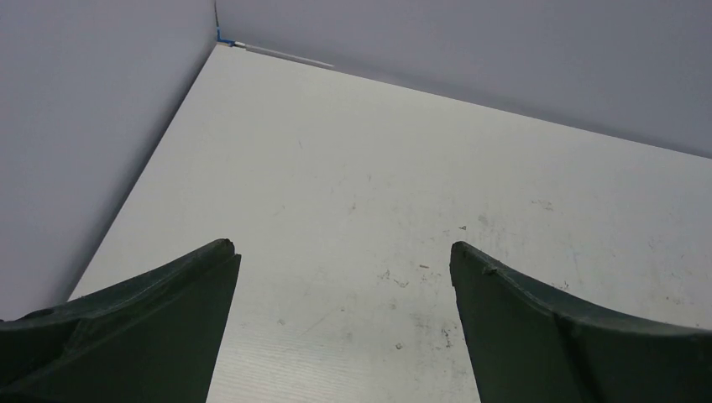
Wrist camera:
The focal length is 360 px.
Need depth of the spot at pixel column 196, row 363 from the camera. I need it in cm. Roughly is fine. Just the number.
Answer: 11
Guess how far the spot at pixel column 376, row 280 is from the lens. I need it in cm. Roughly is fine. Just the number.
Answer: 46
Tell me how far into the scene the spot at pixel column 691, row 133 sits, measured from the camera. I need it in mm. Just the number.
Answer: 686
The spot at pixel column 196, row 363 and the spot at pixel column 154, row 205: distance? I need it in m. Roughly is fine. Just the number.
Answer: 0.41
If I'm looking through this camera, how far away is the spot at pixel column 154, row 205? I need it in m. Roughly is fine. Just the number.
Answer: 0.46
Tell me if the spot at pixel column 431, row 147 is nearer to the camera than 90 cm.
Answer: yes
